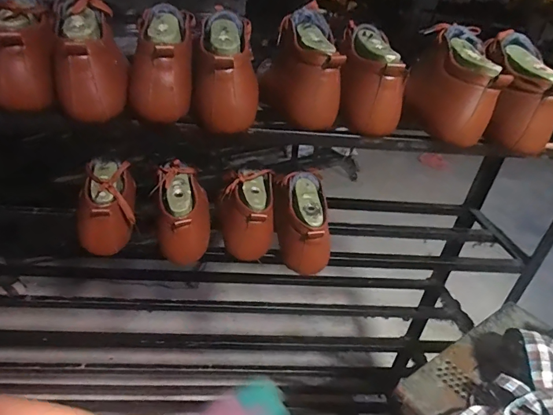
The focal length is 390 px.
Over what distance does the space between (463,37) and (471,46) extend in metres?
0.02

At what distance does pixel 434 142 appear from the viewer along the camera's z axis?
24.13 inches

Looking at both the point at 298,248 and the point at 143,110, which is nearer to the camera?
the point at 143,110

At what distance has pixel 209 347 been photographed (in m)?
1.29

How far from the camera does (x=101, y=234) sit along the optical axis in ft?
1.90

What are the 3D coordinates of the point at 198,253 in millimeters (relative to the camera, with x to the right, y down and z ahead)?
(-128, 75, 629)

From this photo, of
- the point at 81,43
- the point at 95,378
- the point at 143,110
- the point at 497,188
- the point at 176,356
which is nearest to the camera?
the point at 81,43

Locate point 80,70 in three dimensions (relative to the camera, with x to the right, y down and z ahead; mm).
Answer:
(-231, -161, 456)

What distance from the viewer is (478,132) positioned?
563 mm

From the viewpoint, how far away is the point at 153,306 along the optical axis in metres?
0.85

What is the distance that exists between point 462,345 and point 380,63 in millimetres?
443

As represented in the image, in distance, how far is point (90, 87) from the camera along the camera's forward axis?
1.558 ft

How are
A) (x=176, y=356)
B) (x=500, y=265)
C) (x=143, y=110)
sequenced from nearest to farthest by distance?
(x=143, y=110), (x=500, y=265), (x=176, y=356)

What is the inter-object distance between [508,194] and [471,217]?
6.173 feet

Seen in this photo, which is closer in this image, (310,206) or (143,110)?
(143,110)

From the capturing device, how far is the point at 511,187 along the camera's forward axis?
2.50 m

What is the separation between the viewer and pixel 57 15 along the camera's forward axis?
1.698 ft

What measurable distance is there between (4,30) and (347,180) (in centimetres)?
261.5

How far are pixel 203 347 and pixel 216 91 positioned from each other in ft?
3.35

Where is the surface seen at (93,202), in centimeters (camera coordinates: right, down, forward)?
(-27.3, -0.7, 57.0)

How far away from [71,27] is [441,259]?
27.44 inches

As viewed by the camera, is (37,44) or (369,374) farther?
(369,374)

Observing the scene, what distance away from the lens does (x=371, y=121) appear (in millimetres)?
563
